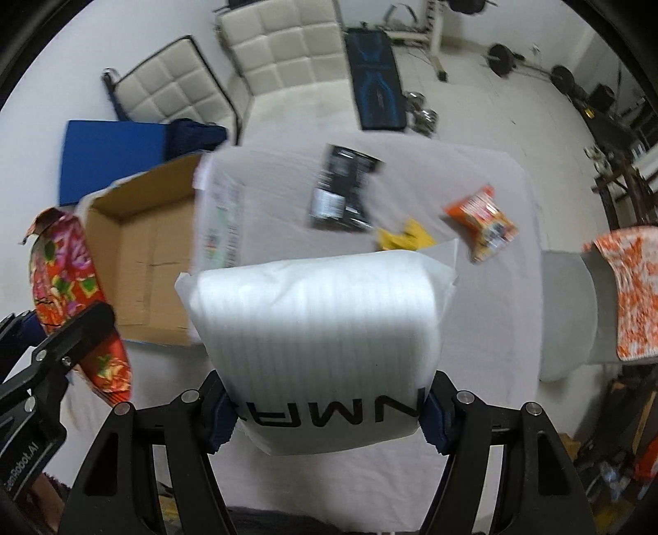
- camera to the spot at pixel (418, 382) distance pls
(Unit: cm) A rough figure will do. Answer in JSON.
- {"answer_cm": 8}
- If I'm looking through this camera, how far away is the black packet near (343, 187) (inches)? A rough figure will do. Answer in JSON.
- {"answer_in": 14}
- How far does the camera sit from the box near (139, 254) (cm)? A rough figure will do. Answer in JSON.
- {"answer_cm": 42}
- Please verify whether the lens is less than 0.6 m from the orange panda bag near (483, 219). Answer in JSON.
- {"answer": true}
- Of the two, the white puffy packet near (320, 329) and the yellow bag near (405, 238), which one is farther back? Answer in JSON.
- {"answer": "yellow bag"}
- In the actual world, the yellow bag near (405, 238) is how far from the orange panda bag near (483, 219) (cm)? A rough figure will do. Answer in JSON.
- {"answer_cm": 13}
